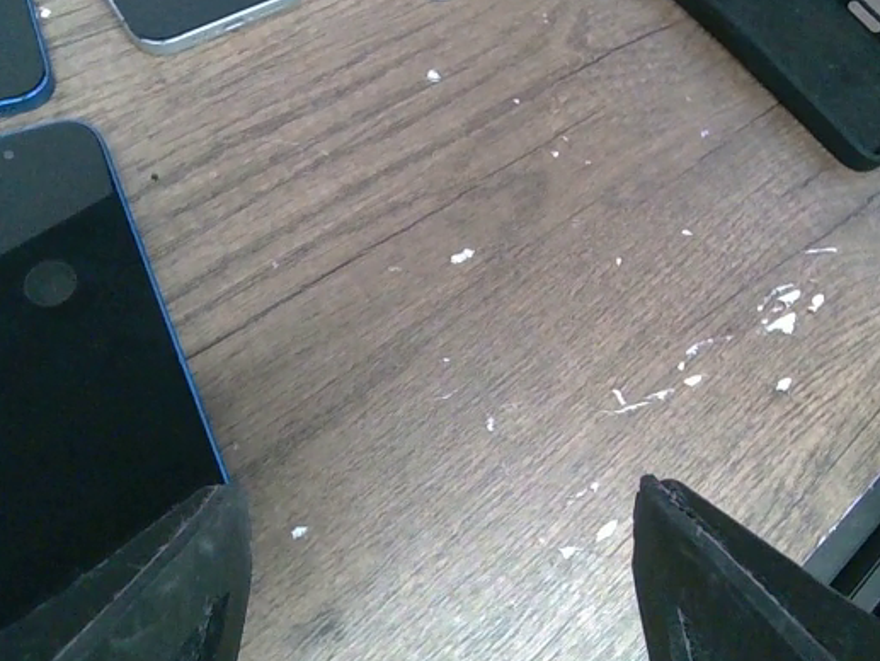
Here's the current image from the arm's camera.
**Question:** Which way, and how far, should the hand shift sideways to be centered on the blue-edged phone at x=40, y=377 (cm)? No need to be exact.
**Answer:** left 12

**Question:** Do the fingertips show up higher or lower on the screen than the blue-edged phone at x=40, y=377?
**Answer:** lower

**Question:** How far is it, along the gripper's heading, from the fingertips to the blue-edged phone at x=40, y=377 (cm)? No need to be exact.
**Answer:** 9

